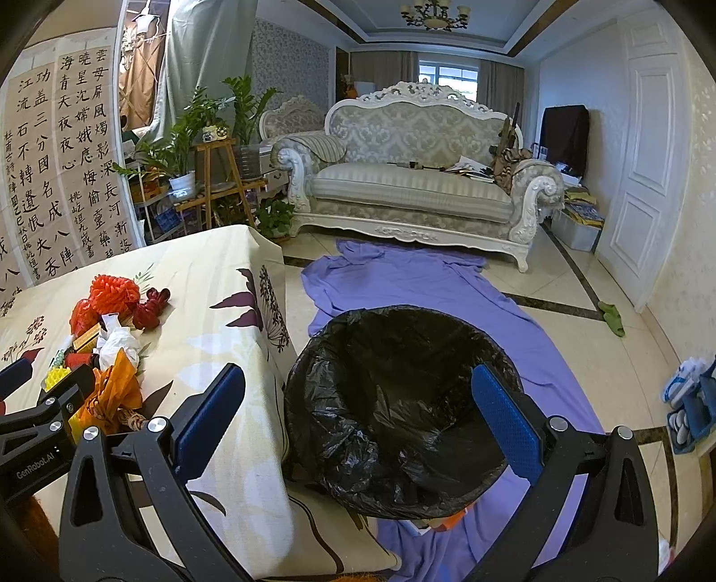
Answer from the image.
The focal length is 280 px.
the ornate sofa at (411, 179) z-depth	153.3 cm.
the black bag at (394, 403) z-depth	40.7 cm.
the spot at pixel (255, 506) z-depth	12.4 cm.
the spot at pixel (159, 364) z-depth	20.9 cm.
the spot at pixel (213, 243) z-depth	42.1 cm.
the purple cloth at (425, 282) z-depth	143.9 cm.
